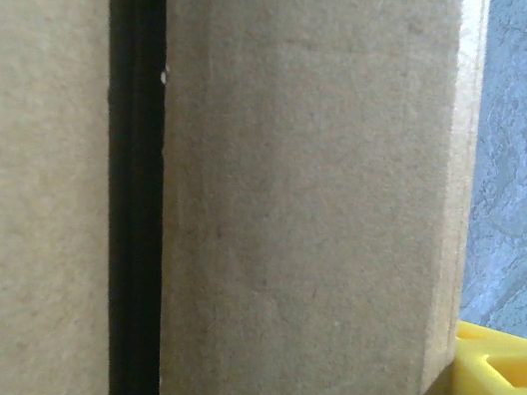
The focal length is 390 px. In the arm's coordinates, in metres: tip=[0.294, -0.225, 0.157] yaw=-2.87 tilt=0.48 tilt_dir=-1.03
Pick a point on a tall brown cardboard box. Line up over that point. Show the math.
Tall brown cardboard box: at (325, 70)
Where the gripper would land: (281, 338)
Error right in the image: about 0.011 m
Error up in the image: about 0.054 m
Image right, in the arm's axes = (cos(yaw), sin(yaw)) = (cos(-2.87), sin(-2.87)) = (-0.963, -0.268)
Image up, in the arm's axes = (-sin(yaw), cos(yaw)) = (0.268, -0.963)
Move = error right * image right + error up * image up = 0.011 * (-0.963, -0.268) + 0.054 * (0.268, -0.963) = (0.004, -0.055) m
Target = tip + move = (0.294, -0.225) + (0.004, -0.055) = (0.298, -0.280) m
Length of the move = sqrt(0.004^2 + (-0.055)^2) = 0.055 m
Lined up already (within 0.02 m)? 0.055 >= 0.02, so no
